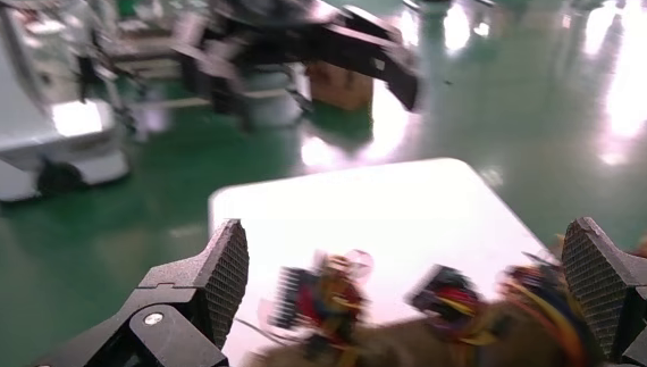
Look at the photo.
Query: How far away does the surface at <355, 90> sit from the point where this was shot?
Result: 2.56 metres
Query: Judging by depth only, is the surface at <158, 168> nearer to the viewer than the surface at <41, 300>? Reply YES or NO.
Result: NO
Query: If I'm looking through this camera, how far away is the surface at <136, 116>?
Result: 2.81 metres
Query: Tell me how far into the scene the surface at <366, 94> sits, measured from the camera.
Result: 2.62 metres
Query: How far off is the surface at <13, 347> from whoever took this picture?
Result: 1.47 metres
Query: From where this photo was taken, how far away is the surface at <82, 300>?
Result: 1.62 metres
Query: How much is the distance from the surface at <136, 116> to the surface at <366, 94>?
Result: 1.25 metres
